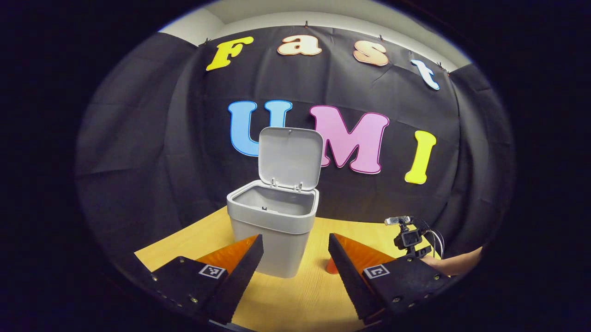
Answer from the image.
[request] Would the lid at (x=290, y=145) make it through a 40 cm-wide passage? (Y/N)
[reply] Y
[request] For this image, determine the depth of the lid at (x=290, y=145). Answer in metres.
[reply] Close to 0.429 m.
